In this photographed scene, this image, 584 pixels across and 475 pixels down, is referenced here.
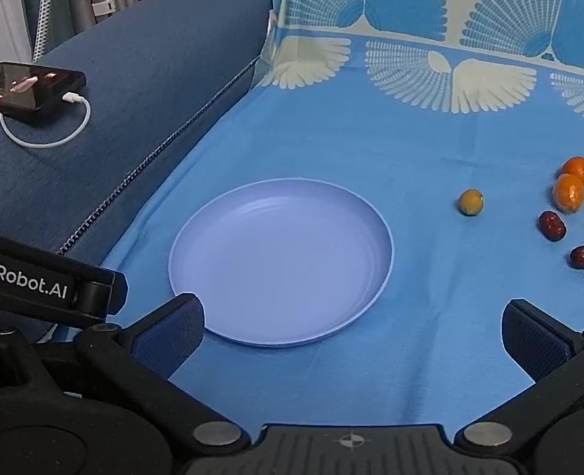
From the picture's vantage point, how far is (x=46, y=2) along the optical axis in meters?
0.690

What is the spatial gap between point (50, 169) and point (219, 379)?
237mm

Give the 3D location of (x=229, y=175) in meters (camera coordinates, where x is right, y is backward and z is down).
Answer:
(-0.074, -0.533, -0.072)

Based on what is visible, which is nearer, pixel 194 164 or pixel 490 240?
pixel 490 240

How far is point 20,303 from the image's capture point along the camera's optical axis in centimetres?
12.8

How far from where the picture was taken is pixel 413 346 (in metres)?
0.344

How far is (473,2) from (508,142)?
0.260 m

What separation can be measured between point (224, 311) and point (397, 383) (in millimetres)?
156

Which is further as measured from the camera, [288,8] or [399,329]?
[288,8]

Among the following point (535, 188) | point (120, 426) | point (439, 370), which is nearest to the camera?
point (120, 426)

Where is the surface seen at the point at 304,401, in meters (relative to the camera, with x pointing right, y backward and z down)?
(0.007, -0.325, 0.121)

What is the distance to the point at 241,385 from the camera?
13.40 inches

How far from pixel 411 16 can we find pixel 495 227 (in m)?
0.409

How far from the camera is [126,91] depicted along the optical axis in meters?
0.457

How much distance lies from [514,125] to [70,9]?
0.910 m

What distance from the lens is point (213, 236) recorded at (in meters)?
0.447

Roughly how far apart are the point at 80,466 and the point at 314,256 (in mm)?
375

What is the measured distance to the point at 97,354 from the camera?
83 mm

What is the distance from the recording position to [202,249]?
0.436 metres

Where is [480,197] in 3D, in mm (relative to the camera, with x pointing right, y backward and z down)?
(191, -438, -39)

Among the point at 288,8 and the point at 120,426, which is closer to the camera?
the point at 120,426

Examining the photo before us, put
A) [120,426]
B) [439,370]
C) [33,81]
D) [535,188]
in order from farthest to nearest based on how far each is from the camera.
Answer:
[535,188] > [33,81] > [439,370] > [120,426]

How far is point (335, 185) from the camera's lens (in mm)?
457
